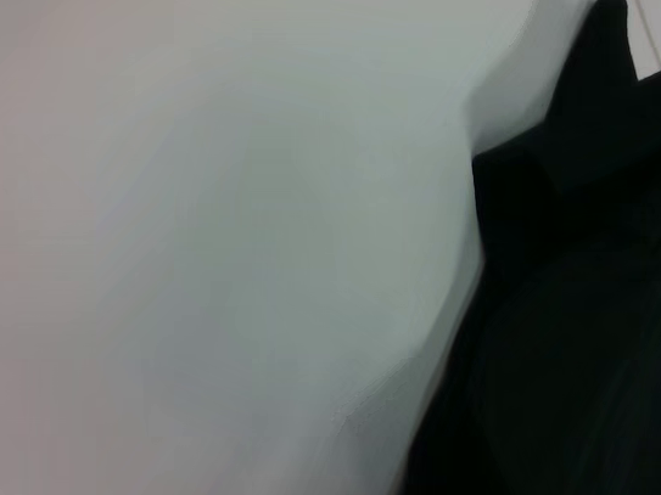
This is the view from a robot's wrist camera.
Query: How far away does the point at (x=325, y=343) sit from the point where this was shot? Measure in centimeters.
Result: I'd estimate 17.9 centimeters.
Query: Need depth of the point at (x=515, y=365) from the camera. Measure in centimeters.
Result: 22.6 centimeters, roughly.
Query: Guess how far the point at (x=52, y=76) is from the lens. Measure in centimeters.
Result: Looks like 13.1 centimeters.
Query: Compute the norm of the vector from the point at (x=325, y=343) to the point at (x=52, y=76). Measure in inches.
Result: Around 3.4 inches.
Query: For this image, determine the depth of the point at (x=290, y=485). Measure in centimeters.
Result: It's 16.8 centimeters away.
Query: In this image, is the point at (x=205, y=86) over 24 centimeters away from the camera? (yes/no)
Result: no
